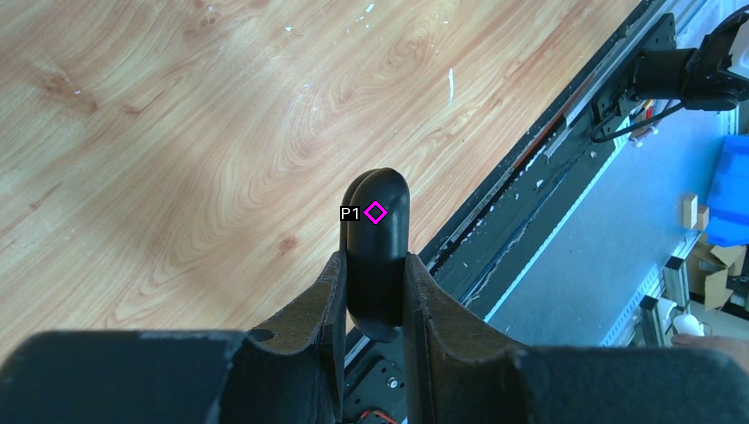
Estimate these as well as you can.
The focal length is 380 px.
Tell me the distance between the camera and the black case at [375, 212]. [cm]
13.2 cm
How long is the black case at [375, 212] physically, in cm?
6.2 cm
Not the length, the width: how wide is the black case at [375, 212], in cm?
2.2 cm
